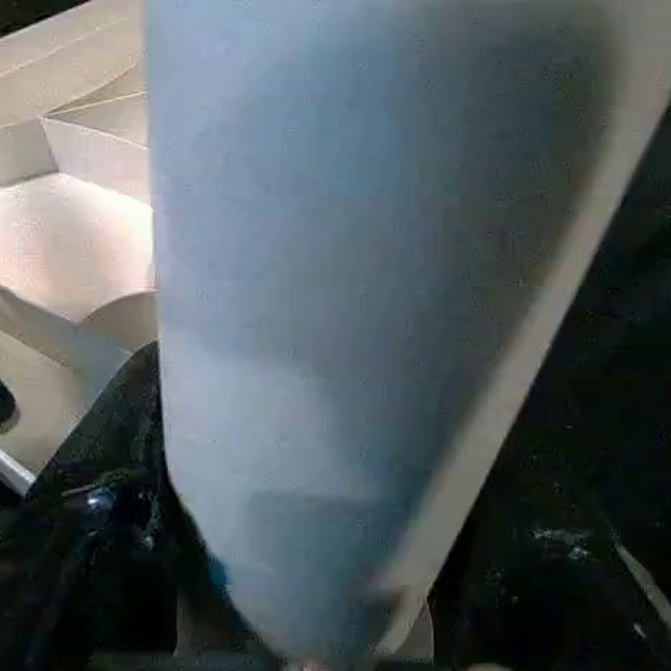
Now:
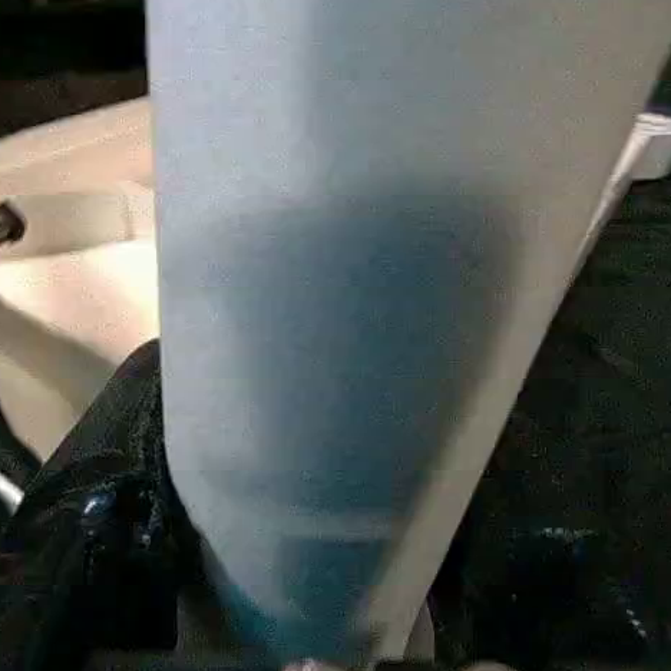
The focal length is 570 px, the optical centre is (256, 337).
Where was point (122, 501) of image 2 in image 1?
on the gripper
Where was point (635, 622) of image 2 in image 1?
on the gripper
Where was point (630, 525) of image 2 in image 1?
hidden
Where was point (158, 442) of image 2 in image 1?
on the gripper
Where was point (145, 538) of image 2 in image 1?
on the gripper
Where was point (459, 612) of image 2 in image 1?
on the gripper
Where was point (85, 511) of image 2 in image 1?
on the gripper
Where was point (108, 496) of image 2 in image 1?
on the gripper
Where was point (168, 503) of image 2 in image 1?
on the gripper
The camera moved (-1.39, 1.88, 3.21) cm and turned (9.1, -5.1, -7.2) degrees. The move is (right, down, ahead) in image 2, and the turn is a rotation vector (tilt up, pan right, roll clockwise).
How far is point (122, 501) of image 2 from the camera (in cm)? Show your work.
Match in image 1: it moves with the camera, so can't triangulate
Depth ≈ 6.6 cm
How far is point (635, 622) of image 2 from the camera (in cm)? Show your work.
Match in image 1: it moves with the camera, so can't triangulate
Depth ≈ 5.5 cm
